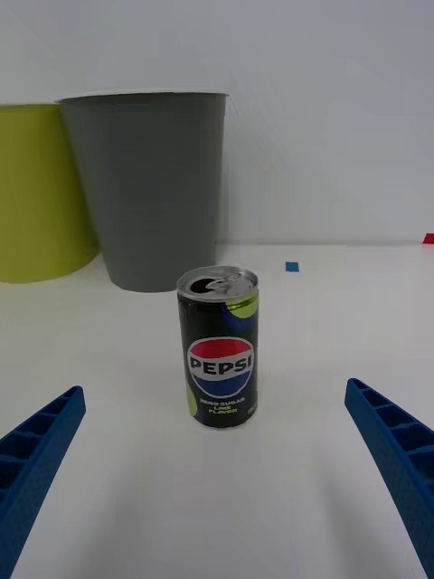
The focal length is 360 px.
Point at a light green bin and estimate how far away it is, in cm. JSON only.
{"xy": [37, 191], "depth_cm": 45.1}
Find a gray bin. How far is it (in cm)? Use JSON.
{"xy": [149, 185], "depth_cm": 39.1}
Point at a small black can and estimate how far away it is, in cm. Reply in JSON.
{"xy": [220, 359], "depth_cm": 22.0}
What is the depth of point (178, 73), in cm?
51.5
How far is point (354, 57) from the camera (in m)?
0.482
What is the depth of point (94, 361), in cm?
32.5
